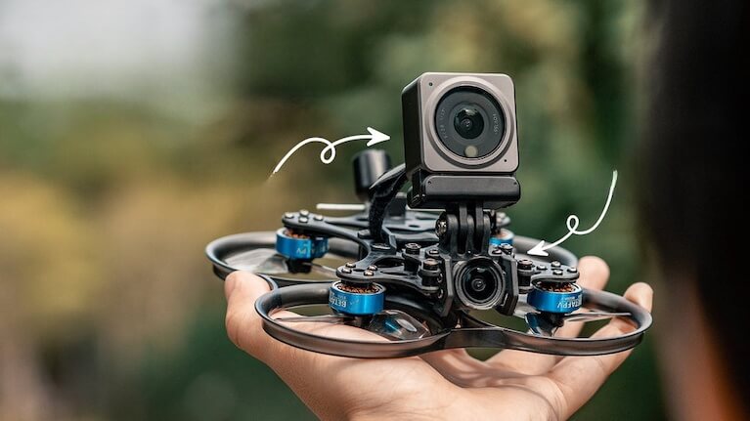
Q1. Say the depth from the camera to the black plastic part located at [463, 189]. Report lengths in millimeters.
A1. Roughly 424 mm from the viewpoint.

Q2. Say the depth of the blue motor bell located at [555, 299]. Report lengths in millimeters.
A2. Roughly 448 mm from the viewpoint.

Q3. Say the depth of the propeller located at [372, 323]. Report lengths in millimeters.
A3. Roughly 435 mm from the viewpoint.

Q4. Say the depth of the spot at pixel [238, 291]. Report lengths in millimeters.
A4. Roughly 474 mm from the viewpoint.

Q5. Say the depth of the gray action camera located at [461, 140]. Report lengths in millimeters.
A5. Roughly 430 mm from the viewpoint.

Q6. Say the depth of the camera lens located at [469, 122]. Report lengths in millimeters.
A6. Roughly 433 mm from the viewpoint.

